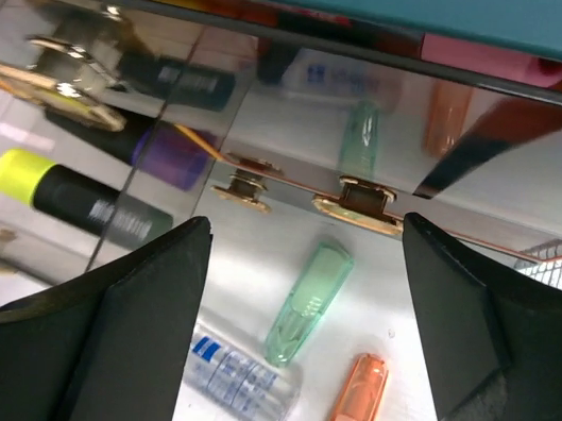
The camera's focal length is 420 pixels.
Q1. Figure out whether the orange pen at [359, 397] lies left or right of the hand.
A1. right

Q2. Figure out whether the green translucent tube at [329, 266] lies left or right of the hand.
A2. right

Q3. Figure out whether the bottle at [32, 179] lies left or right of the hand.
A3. left

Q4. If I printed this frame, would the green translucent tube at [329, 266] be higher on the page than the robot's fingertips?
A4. no

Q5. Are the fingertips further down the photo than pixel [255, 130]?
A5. yes

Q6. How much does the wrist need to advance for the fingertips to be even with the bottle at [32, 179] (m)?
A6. approx. 0.055 meters

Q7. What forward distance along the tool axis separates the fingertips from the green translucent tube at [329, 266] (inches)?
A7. approx. 1.8 inches

